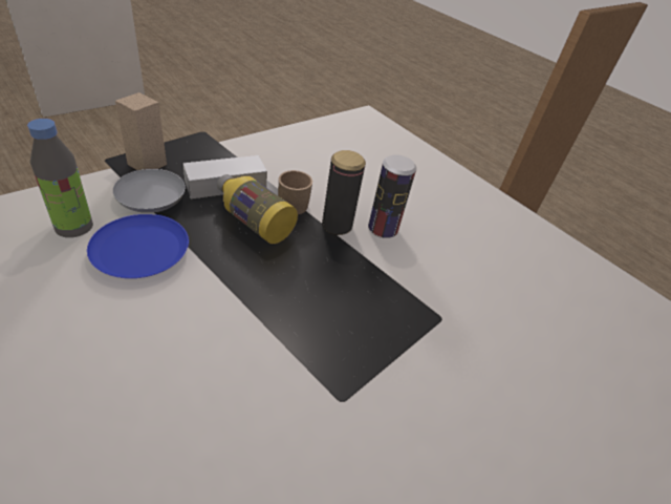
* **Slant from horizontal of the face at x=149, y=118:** 90°
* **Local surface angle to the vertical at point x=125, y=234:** 89°
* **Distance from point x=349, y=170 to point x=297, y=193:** 11.9 cm
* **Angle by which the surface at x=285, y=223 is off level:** 90°
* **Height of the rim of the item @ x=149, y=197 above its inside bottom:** 1.6 cm
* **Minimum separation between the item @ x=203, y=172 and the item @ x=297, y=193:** 3.6 cm
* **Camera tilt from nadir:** 48°
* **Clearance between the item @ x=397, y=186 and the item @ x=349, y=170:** 2.6 cm
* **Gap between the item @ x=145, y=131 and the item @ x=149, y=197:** 1.3 cm
